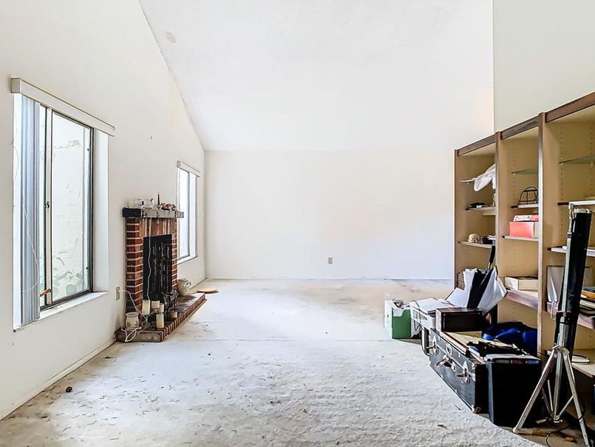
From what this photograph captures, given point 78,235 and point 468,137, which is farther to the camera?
point 468,137

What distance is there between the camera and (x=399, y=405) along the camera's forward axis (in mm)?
2640

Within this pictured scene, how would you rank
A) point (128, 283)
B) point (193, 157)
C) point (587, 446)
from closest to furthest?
point (587, 446) → point (128, 283) → point (193, 157)

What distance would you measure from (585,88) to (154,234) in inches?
157

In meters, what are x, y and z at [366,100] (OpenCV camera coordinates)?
(1.04, -1.86, 6.45)

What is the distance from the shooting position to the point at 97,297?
3606mm

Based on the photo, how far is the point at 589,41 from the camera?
9.08ft

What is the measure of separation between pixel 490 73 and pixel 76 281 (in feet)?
18.2

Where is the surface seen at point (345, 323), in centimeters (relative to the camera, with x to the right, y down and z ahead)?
(52, 108, 466)

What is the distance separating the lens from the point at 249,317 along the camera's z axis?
192 inches

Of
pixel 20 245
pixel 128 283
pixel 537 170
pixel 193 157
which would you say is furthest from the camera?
pixel 193 157

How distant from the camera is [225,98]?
631 cm

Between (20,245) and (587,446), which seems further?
(20,245)

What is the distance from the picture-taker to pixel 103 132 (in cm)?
367

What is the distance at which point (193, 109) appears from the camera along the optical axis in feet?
21.5

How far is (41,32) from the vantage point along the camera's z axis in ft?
9.04

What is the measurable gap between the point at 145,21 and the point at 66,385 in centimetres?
388

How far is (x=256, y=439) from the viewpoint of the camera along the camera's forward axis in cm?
220

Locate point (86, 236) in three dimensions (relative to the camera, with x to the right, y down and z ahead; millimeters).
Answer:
(-1848, 113, 3671)

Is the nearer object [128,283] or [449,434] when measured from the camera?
[449,434]

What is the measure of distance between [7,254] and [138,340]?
1.69 m

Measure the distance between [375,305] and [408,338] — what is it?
1.52 metres

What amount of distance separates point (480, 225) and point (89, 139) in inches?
148
